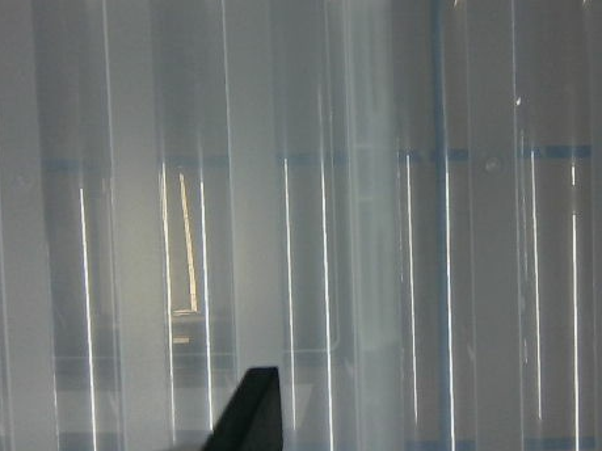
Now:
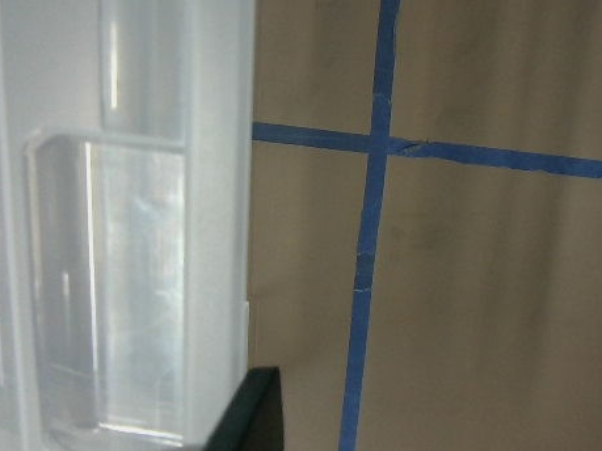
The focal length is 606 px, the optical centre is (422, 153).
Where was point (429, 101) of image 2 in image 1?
[468, 121]
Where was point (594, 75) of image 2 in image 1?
[570, 90]
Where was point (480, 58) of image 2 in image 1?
[497, 89]
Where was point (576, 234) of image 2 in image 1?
[578, 197]
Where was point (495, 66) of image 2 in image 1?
[507, 93]
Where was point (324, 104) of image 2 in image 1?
[401, 132]
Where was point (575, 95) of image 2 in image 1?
[560, 104]
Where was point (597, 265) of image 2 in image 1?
[597, 217]
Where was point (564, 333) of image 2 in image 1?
[584, 270]
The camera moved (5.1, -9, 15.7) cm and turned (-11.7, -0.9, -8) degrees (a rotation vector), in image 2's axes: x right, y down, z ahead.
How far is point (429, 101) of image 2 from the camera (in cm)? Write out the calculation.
In image 1: (468, 121)
Lens distortion: small
Corrected for the turn = (468, 121) rotated by (11.7, 0.9, 8) degrees = (492, 2)
Shift in y = 2 − 101 = -99 px
Pixels from centre = 2 − 153 = -151 px
Depth = (focal length × move down − pixels from centre × move ahead) / shift = (606 × (-9) − (-151) × 15.7) / (-99) = (-5454 − (-2370.7)) / (-99) = -3083.3 / (-99) = 31.1 cm
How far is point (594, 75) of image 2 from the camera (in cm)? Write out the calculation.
In image 1: (570, 90)
Lens distortion: small
Corrected for the turn = (570, 90) rotated by (11.7, 0.9, 8) degrees = (603, -16)
Shift in y = -16 − 75 = -91 px
Pixels from centre = -16 − 153 = -169 px
Depth = (focal length × move down − pixels from centre × move ahead) / shift = (606 × (-9) − (-169) × 15.7) / (-91) = (-5454 − (-2653.3)) / (-91) = -2800.7 / (-91) = 30.8 cm
